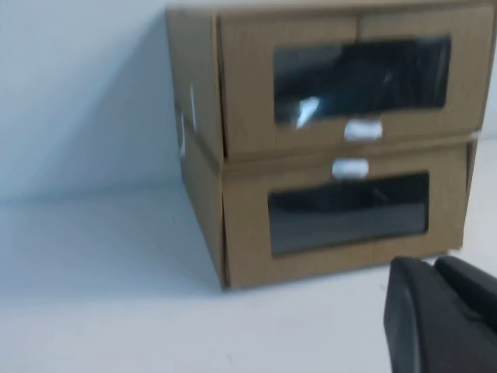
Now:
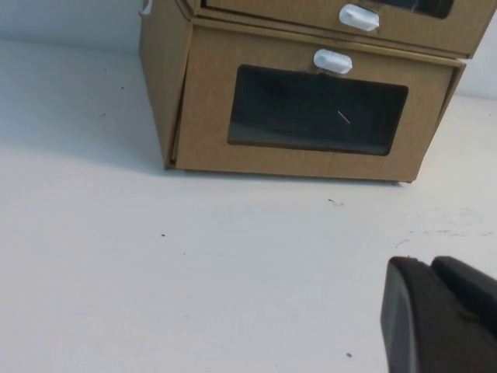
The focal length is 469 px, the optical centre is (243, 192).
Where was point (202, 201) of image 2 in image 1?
[261, 321]
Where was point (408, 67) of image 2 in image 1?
[422, 154]
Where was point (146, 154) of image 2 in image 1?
[205, 282]
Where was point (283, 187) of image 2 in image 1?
[334, 286]
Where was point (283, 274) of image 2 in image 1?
out of view
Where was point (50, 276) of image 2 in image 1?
out of view
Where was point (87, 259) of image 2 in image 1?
out of view
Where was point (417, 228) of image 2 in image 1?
hidden
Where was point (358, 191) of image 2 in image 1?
hidden
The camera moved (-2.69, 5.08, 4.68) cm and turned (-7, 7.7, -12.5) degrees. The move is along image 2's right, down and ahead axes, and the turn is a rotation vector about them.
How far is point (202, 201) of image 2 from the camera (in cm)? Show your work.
Match in image 1: (261, 321)
Lens distortion: small
Without the rotation = (261, 321) rotated by (7, -7.7, 12.5) degrees = (177, 256)
Shift in y = 256 - 201 = 55 px
Pixels from centre = 256 - 192 = 64 px
Depth = (focal length * move down - pixels from centre * move ahead) / shift = (469 * 5.08 - 64 * 4.68) / 55 = (2382.52 - 299.52) / 55 = 2083 / 55 = 37.9 cm
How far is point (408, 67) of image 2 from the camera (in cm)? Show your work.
Match in image 1: (422, 154)
Lens distortion: small
Without the rotation = (422, 154) rotated by (7, -7.7, 12.5) degrees = (365, 131)
Shift in y = 131 - 67 = 64 px
Pixels from centre = 131 - 192 = -61 px
Depth = (focal length * move down - pixels from centre * move ahead) / shift = (469 * 5.08 - (-61) * 4.68) / 64 = (2382.52 - (-285.48)) / 64 = 2668 / 64 = 41.7 cm
